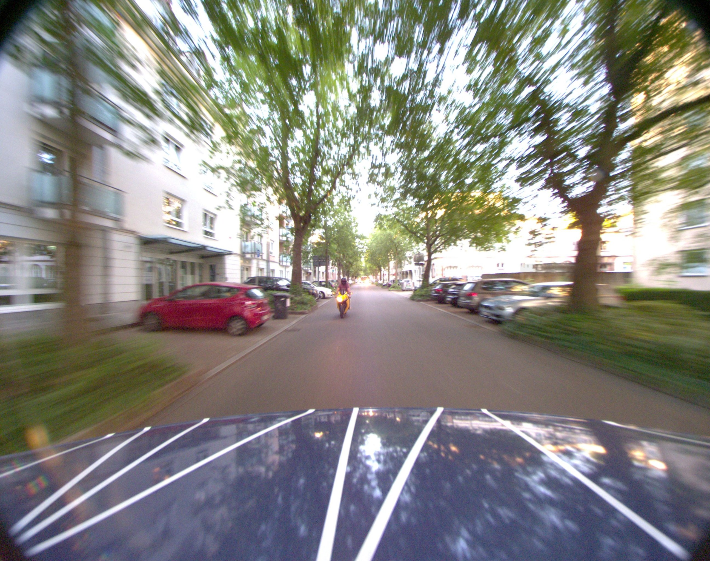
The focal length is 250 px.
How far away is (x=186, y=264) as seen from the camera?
1506cm

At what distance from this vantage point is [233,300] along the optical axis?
7.04 meters

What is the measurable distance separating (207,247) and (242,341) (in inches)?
411

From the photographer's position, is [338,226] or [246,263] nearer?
[246,263]

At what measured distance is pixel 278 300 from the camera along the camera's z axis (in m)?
10.0

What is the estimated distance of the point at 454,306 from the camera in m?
14.8

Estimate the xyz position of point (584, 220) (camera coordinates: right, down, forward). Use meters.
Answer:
(4.98, -1.37, 5.43)

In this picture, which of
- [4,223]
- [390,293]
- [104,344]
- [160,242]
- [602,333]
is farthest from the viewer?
[390,293]

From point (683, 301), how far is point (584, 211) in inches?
297

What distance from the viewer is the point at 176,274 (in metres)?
14.3

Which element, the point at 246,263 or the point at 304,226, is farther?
the point at 246,263

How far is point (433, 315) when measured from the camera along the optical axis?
11570 millimetres

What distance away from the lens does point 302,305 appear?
1203 cm

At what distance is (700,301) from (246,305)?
14.5 meters

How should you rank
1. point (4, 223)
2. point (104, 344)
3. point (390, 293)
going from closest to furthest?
point (104, 344)
point (4, 223)
point (390, 293)

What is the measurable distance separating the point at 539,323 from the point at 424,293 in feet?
41.7

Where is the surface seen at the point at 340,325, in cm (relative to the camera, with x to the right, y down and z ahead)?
(-59, 157, 929)

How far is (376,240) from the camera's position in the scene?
3928cm

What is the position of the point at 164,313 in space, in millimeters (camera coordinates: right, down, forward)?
(-5309, 836, 6901)

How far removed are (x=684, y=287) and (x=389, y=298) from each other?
17793 millimetres

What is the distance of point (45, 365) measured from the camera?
2701 mm

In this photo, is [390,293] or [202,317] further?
[390,293]

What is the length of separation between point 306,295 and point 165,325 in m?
7.29
